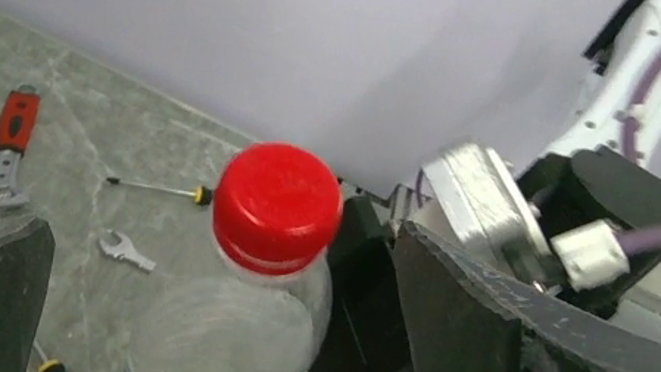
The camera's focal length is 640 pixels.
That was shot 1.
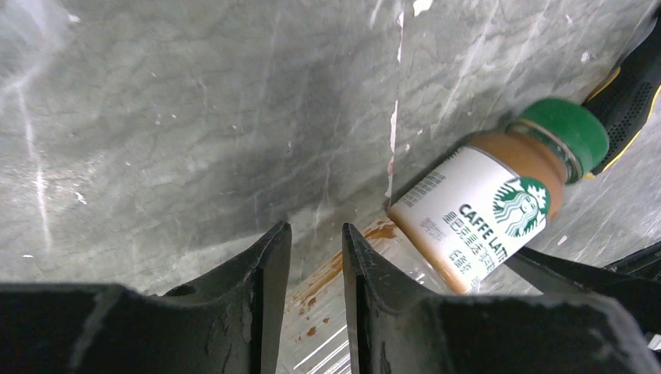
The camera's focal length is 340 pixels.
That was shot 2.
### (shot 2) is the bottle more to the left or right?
right

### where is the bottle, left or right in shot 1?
left

